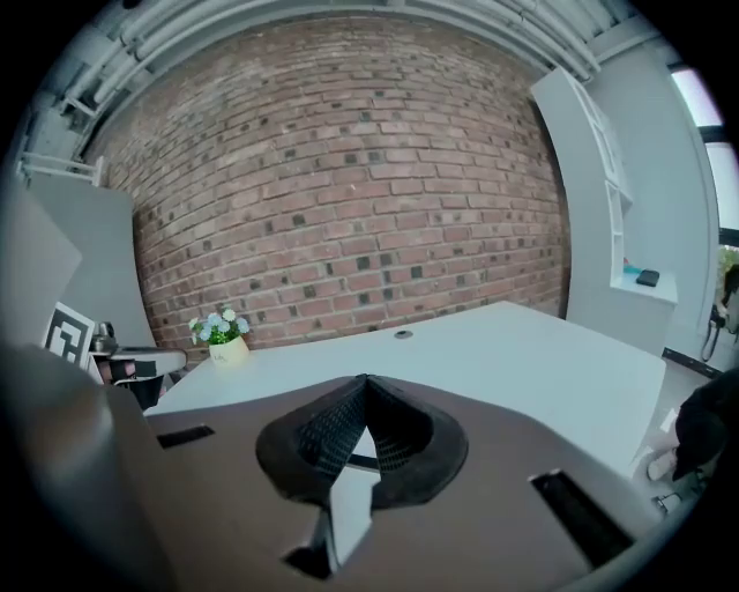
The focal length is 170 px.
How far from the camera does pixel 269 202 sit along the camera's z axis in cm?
48.3

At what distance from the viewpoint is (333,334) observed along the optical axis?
59.4cm

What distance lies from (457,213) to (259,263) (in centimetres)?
71.2

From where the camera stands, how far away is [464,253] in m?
0.595

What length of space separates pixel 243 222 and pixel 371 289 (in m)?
0.491

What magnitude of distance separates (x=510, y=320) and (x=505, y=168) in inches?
25.41

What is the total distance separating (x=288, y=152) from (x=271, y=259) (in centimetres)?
36.8

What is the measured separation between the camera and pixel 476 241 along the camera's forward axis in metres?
0.591

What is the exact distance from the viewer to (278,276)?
0.535m

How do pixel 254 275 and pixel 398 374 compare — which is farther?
pixel 254 275

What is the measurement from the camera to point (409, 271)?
1.913ft

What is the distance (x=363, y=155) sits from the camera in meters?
0.487

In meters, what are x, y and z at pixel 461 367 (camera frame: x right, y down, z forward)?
(0.191, 0.154, 0.328)

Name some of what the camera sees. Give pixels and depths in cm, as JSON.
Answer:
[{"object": "small round grommet", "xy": [402, 334], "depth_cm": 52.3}, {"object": "white table", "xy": [521, 359], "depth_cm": 29.4}, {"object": "flower pot", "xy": [230, 347], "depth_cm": 43.8}, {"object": "brick wall", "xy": [345, 174], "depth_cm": 49.5}]

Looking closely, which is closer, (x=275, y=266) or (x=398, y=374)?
(x=398, y=374)

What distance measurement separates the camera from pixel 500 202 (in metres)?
0.572

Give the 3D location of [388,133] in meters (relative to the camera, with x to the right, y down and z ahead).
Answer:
(0.063, -0.554, 0.477)
